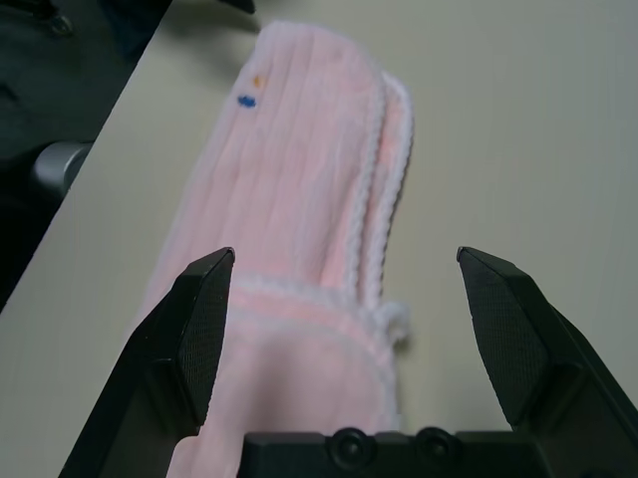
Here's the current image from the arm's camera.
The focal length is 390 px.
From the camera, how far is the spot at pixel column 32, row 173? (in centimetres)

40.2 centimetres

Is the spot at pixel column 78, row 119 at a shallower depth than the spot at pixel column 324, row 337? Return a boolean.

False

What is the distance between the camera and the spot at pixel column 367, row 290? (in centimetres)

22.2 centimetres

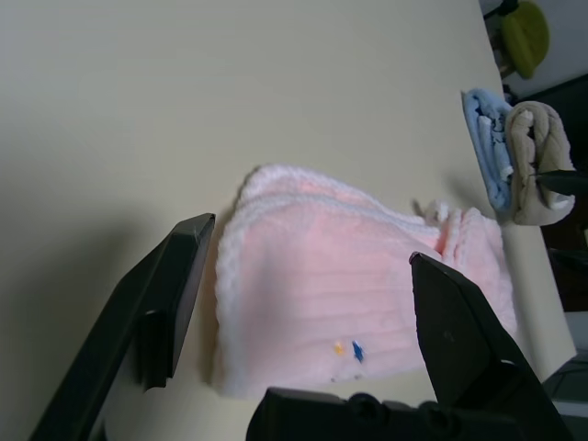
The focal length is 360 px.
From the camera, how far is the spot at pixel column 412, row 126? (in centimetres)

39.3 centimetres

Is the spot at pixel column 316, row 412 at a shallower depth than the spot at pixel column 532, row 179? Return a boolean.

True

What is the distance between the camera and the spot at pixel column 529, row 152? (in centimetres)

45.1 centimetres

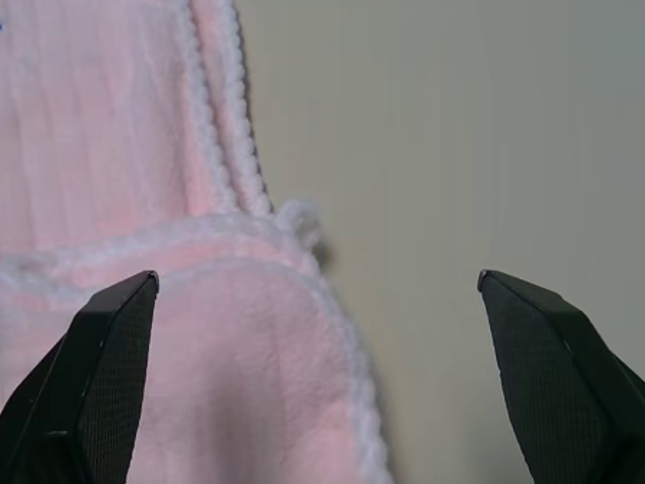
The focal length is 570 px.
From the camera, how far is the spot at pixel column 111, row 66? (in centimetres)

25.6 centimetres

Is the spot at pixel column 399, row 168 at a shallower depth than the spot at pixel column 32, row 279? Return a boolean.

False

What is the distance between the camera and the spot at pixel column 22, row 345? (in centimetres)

19.9 centimetres

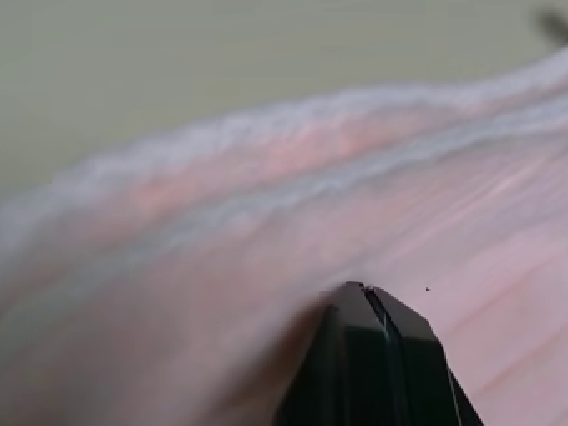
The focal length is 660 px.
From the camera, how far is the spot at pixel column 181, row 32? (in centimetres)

17.2 centimetres

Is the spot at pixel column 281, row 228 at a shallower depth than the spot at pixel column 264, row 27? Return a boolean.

True

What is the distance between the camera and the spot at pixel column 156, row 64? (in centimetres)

16.6 centimetres

